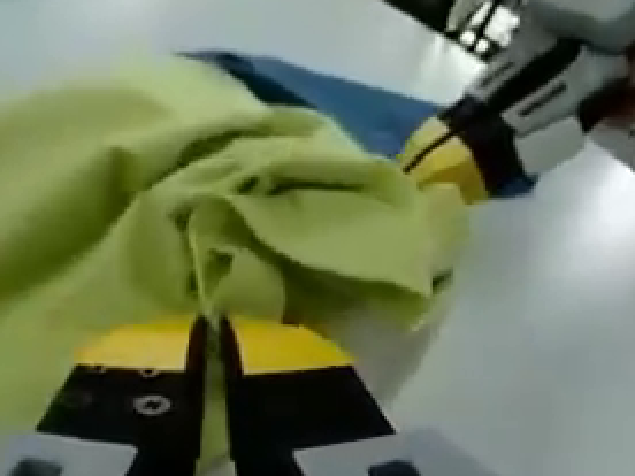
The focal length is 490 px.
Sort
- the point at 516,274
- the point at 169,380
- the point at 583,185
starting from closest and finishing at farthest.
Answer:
1. the point at 169,380
2. the point at 516,274
3. the point at 583,185

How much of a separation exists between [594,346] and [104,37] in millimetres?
364

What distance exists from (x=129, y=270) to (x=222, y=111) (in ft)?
0.33

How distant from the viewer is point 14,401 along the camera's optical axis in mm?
112

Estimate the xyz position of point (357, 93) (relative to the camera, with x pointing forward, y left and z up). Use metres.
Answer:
(0.337, -0.030, 0.101)

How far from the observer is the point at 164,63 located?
0.24m

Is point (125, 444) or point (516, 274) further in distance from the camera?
point (516, 274)

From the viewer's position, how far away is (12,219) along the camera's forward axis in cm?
13.5

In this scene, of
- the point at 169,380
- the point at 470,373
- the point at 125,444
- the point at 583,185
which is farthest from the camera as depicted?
the point at 583,185

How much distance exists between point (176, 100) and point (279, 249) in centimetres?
10.8

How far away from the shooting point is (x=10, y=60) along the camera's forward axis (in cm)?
21.3

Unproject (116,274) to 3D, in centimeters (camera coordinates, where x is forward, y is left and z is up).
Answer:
(14.6, 6.2, -1.4)

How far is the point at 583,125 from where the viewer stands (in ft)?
0.70

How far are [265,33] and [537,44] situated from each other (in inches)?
8.71

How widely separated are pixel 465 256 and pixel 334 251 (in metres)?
0.14

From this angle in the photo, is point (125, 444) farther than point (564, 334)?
No

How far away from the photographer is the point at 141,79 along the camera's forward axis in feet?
0.71

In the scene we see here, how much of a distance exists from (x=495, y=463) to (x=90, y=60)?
11.52 inches

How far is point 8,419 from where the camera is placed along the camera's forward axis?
10.8 centimetres

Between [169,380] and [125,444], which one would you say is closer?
[125,444]

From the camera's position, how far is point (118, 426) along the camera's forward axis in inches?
2.96

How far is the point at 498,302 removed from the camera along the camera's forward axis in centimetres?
25.2

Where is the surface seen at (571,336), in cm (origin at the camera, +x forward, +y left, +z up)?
(25.8, -15.1, -6.6)
